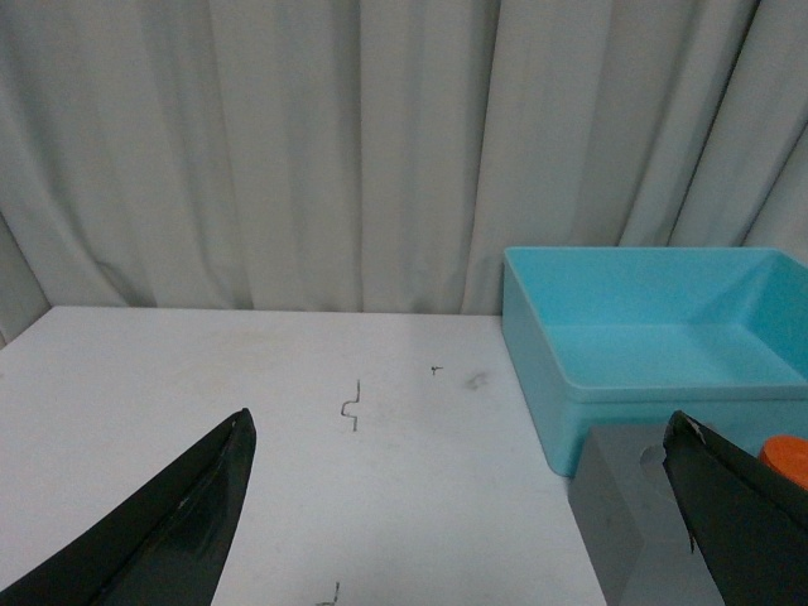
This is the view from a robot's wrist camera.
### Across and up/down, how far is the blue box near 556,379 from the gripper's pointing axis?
108 millimetres to the right, 169 millimetres down

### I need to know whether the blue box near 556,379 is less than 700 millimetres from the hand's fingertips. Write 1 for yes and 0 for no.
1

